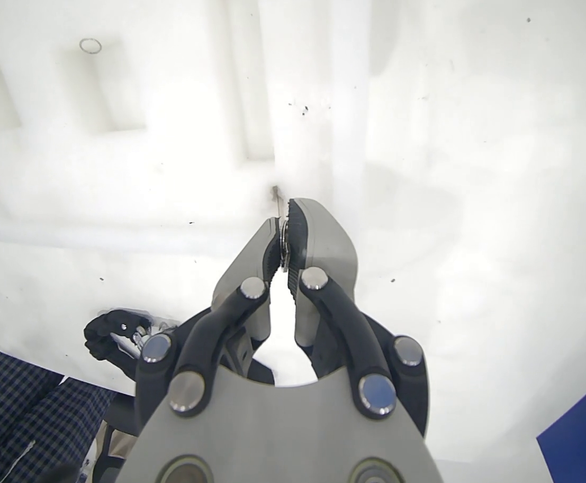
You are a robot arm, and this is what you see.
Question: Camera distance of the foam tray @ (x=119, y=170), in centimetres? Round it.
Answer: 16 centimetres

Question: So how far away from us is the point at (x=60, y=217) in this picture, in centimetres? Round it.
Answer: 19 centimetres

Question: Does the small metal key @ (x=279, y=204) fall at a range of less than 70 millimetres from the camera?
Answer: No

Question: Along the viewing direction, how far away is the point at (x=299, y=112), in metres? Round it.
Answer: 0.12 metres

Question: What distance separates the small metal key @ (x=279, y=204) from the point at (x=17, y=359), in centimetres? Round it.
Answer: 97 centimetres

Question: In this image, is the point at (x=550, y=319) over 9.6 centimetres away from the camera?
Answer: Yes

